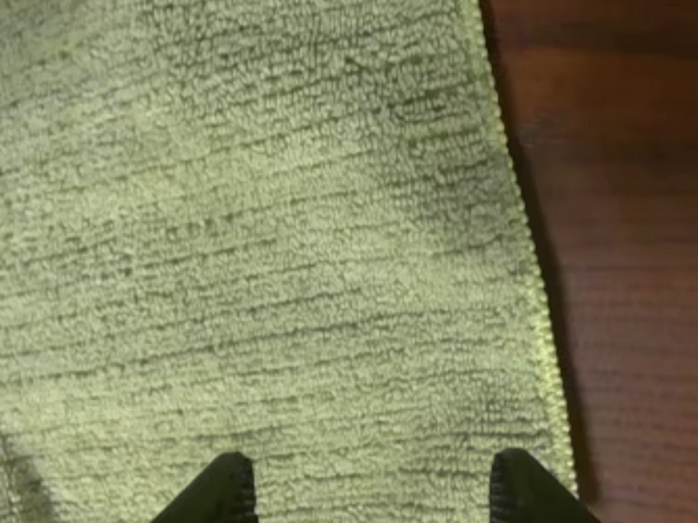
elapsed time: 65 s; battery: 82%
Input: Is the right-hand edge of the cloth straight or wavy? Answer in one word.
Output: Straight
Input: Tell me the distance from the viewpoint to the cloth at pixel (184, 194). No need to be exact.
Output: 0.16 m
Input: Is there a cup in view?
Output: No, there isn't.
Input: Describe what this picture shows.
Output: A yellow-green terry cloth with a stitched edge lies on a dark reddish-brown wood-look surface, with two black gripper tips at the bottom of the view.
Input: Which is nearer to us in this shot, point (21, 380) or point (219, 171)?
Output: point (219, 171)
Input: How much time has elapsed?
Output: The elapsed time is 65 seconds.
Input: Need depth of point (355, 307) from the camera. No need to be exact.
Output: 0.15 m
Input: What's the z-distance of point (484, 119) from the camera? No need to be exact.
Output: 0.13 m
